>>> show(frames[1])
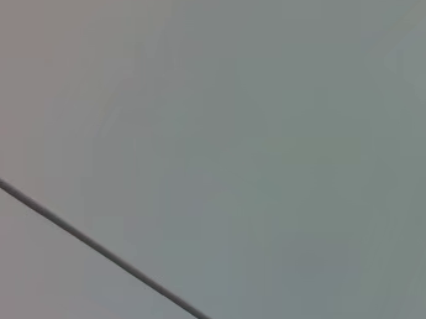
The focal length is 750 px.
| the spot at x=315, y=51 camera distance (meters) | 0.42 |
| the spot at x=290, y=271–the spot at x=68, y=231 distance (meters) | 0.12 |
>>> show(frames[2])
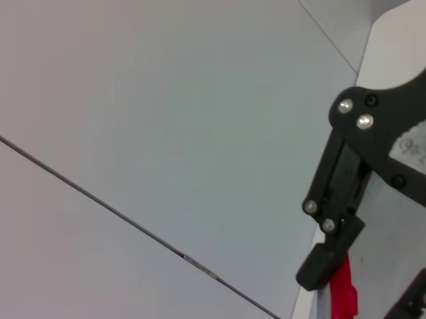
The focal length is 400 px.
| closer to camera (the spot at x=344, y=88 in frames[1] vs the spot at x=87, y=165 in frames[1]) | spot at x=87, y=165 in frames[1] |
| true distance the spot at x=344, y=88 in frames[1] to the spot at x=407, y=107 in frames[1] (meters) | 0.05 |
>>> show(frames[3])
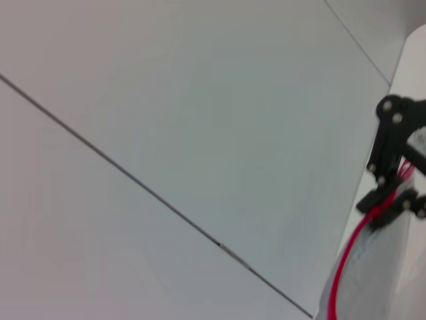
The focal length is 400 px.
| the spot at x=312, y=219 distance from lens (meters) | 0.49 |
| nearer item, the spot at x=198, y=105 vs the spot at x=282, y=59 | spot at x=198, y=105 |
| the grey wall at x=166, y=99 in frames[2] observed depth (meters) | 0.39 |
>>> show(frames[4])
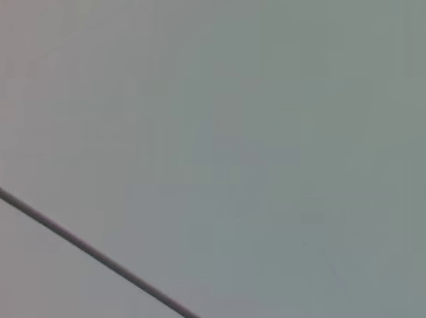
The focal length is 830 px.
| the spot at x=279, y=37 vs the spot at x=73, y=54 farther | spot at x=279, y=37 |
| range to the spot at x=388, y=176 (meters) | 0.44 |
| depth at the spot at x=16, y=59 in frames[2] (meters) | 0.31 |
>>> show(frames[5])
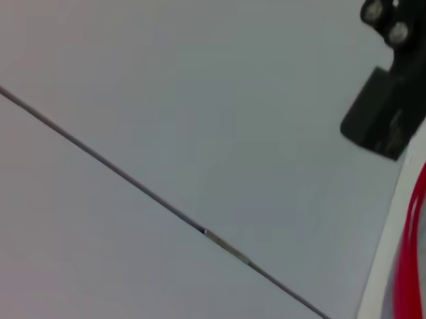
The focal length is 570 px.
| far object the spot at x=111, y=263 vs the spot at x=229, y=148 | spot at x=229, y=148 |
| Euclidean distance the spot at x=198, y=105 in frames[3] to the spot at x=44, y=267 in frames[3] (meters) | 0.21 |
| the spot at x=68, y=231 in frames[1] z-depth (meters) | 0.33 |
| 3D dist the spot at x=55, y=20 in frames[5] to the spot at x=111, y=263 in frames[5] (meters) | 0.14 |
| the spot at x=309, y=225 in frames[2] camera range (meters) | 0.49 |
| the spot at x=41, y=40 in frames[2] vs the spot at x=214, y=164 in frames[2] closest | spot at x=41, y=40 in frames[2] |
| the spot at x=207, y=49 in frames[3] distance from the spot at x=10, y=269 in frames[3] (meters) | 0.28 |
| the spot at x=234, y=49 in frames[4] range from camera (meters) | 0.40 |
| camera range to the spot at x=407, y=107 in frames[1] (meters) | 0.46 |
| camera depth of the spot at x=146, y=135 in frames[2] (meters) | 0.37 |
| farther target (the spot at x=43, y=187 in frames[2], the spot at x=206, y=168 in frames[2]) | spot at x=206, y=168 in frames[2] |
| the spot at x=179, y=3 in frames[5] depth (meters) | 0.37 |
